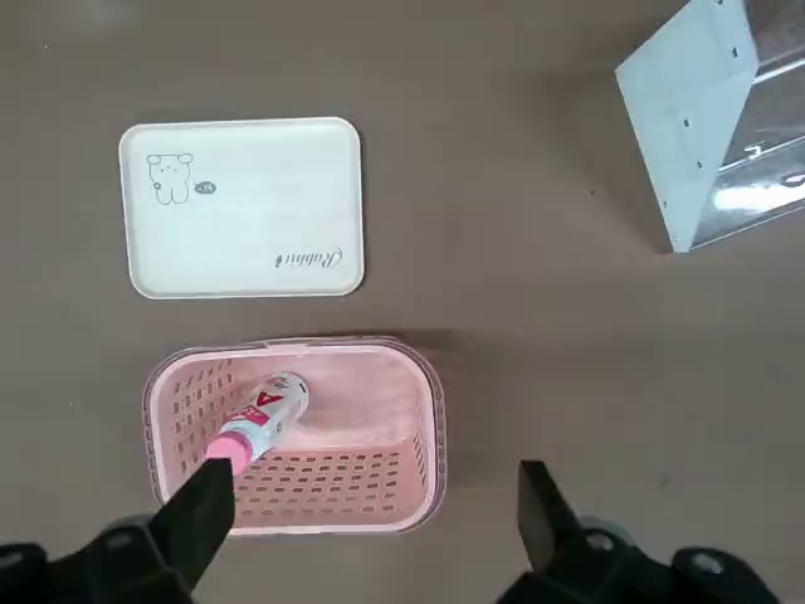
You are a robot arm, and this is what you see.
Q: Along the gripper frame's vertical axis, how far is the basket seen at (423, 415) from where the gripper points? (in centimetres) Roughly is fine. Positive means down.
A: 10
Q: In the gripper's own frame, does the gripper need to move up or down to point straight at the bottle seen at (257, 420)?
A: down
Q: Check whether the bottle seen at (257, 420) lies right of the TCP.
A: No.
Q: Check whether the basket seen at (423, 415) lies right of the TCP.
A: Yes.
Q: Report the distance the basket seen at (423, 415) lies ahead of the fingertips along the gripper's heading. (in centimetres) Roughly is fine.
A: 34
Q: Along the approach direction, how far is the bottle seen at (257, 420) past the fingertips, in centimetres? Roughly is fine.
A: 33
